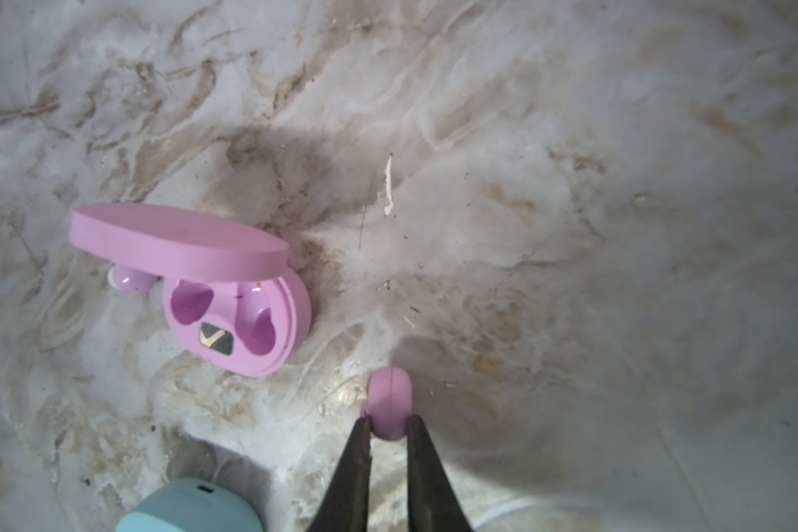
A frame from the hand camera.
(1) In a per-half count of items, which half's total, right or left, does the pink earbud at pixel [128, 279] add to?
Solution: left
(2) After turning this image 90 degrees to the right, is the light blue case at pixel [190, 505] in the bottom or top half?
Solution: top
